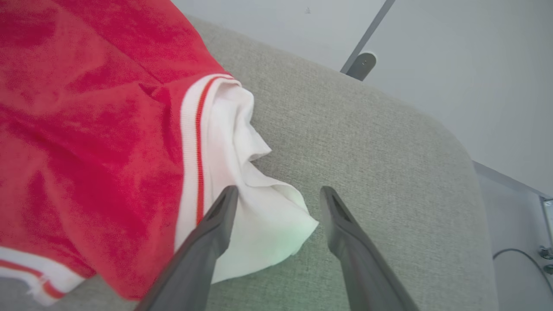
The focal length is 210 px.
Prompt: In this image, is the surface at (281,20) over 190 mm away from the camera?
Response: Yes

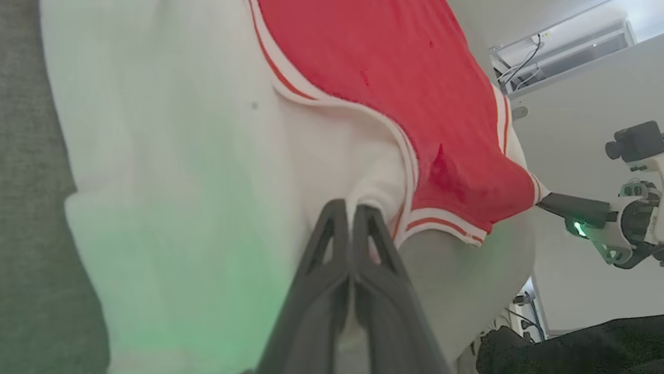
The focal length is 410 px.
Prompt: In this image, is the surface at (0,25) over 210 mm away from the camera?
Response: No

